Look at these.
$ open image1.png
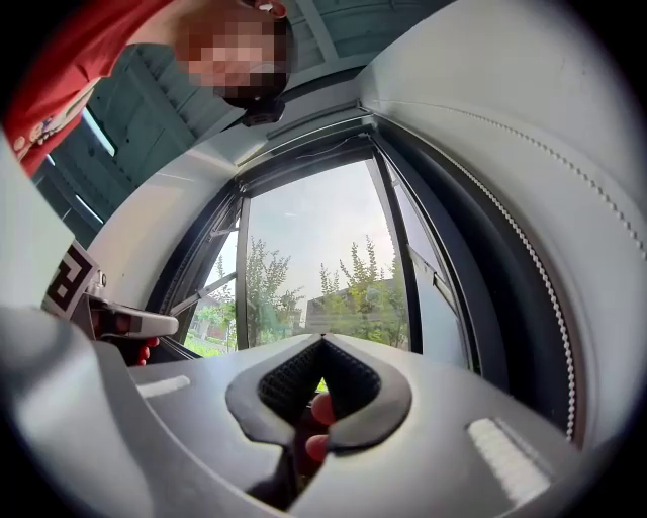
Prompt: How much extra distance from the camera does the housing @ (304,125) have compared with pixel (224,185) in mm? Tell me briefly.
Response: About 298 mm further away.

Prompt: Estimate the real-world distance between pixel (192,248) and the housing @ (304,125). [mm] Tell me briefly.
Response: Straight line: 1128 mm.

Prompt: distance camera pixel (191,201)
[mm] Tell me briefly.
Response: Looks like 474 mm.

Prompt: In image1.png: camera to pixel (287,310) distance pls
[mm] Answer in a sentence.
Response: I'd estimate 554 mm.

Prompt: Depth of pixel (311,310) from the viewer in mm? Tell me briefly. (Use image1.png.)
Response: Roughly 525 mm from the viewpoint.

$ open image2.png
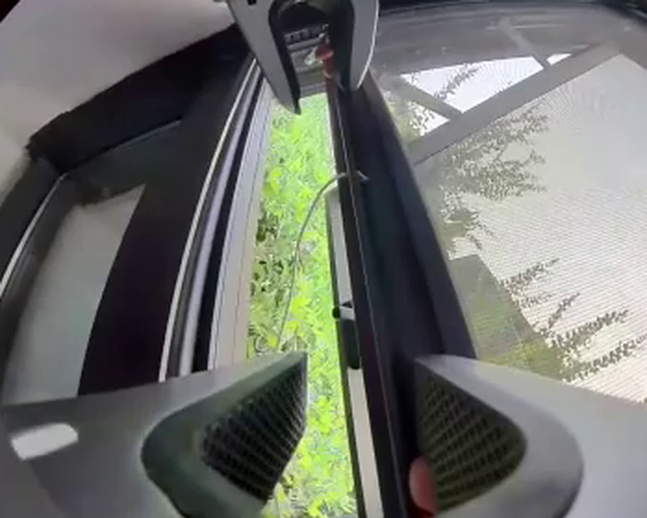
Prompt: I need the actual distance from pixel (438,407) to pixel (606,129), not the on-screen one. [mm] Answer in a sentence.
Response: They're about 561 mm apart.

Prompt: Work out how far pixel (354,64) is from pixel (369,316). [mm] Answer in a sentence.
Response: I'd say 182 mm.

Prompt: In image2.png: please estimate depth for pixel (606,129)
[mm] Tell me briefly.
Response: 306 mm or so.

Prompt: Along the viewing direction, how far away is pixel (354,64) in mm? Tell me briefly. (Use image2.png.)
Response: Depth: 180 mm.

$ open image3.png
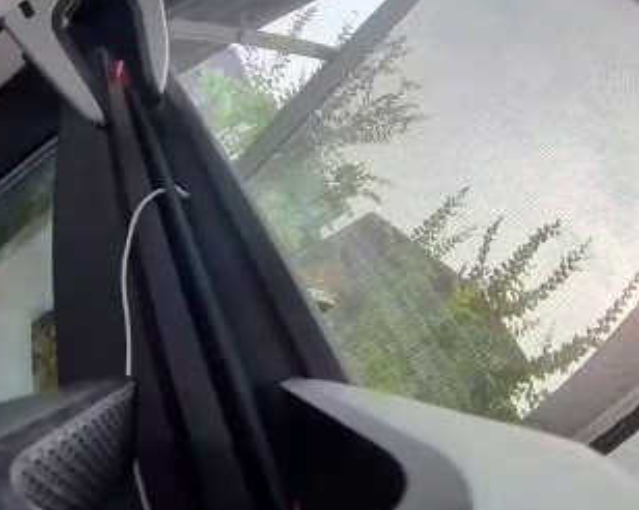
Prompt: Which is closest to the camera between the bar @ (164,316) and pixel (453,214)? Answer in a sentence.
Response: It looks like the bar @ (164,316) is nearer.

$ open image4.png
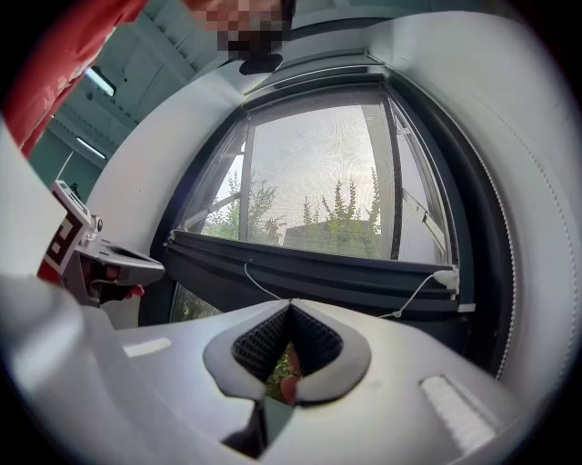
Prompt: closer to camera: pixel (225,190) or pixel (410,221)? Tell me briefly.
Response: Looks like pixel (410,221).

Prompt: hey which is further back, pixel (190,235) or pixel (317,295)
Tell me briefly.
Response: Pixel (190,235), by depth.

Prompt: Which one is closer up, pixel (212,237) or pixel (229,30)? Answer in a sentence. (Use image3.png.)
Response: Pretty sure it's pixel (212,237).

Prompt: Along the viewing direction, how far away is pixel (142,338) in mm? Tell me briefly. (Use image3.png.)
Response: Approximately 103 mm.

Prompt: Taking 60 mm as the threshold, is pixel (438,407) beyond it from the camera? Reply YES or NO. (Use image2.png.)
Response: YES.

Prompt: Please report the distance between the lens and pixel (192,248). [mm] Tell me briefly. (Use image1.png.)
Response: 439 mm from the camera.

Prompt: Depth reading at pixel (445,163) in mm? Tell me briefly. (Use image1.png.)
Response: Estimated at 174 mm.

